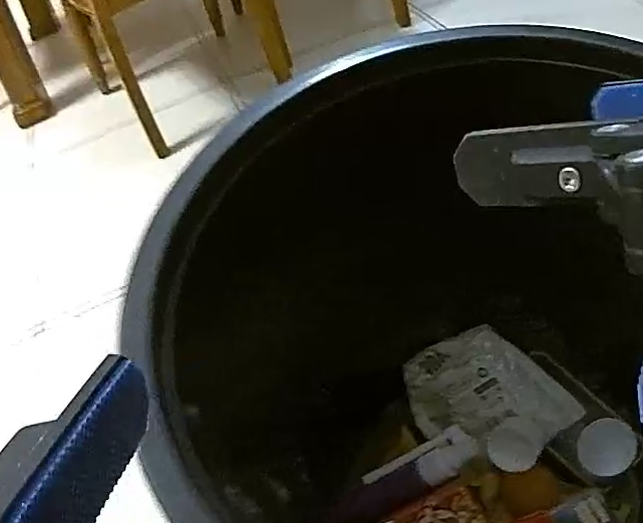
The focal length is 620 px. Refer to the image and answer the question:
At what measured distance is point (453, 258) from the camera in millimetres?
379

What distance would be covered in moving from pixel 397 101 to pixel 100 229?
1.245 meters

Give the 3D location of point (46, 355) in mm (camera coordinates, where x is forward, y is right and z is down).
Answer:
(1186, -570, 205)

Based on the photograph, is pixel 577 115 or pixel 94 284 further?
pixel 94 284

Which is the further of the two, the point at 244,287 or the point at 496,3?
the point at 496,3

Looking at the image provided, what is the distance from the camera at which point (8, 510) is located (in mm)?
73

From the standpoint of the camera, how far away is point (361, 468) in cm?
42.4

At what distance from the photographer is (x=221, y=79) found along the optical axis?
1.755 metres

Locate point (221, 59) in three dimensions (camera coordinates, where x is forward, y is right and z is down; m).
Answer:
(1.835, -0.321, -0.616)

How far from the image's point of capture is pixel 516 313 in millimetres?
405

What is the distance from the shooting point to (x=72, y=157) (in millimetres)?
1643

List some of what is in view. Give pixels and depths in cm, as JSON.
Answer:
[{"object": "black round trash bin", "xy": [166, 279], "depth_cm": 21.9}, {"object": "crumpled wrapper", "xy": [481, 389], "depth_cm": 41.9}, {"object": "purple tube", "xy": [407, 469], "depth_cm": 40.9}]

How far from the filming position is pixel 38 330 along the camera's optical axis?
4.066 feet

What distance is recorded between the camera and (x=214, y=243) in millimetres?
251

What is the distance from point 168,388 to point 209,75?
1.730 meters

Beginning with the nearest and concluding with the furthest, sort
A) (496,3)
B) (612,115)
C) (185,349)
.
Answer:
(612,115) < (185,349) < (496,3)

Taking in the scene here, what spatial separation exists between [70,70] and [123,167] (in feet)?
2.380

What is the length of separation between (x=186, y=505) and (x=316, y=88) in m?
0.195
